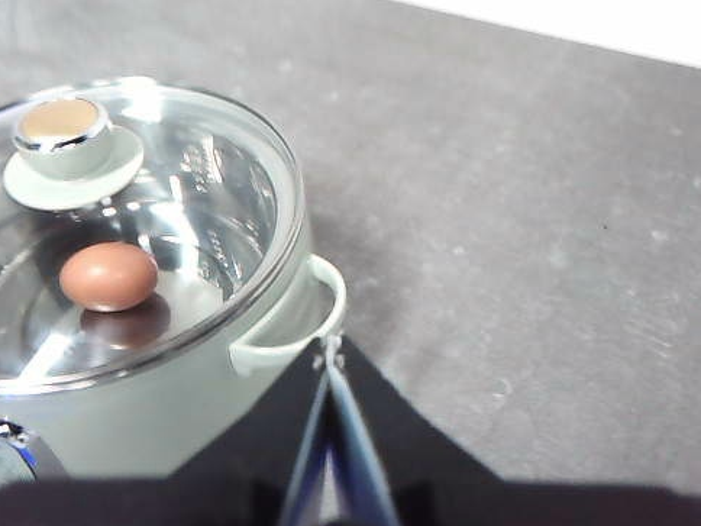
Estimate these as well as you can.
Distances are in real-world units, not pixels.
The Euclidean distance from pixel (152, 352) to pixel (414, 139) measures 388 mm.
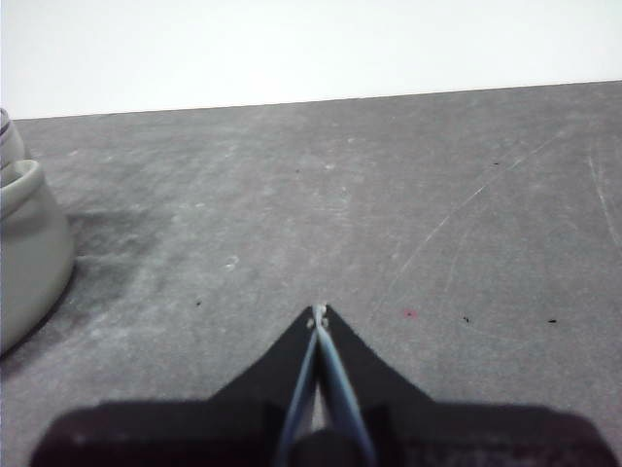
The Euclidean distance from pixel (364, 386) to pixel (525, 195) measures 386 mm.
